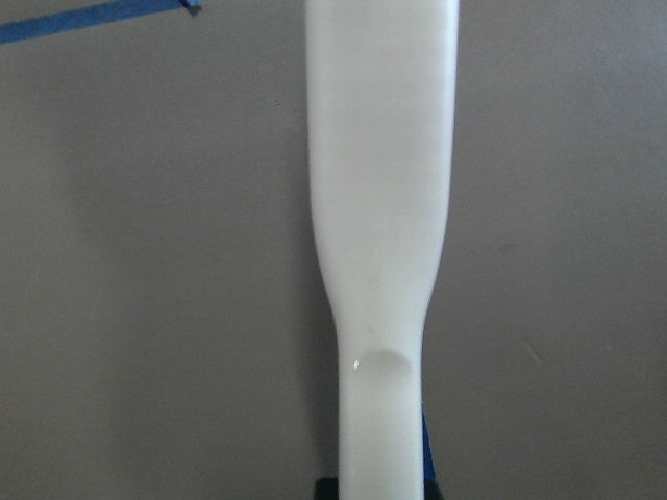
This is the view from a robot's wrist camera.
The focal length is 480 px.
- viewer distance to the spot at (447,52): 12.0 cm
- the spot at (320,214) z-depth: 12.2 cm
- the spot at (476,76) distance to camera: 27.4 cm
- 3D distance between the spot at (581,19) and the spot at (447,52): 20.5 cm
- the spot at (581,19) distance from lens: 27.3 cm
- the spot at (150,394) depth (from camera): 28.6 cm
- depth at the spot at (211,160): 27.3 cm
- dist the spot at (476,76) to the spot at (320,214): 19.5 cm
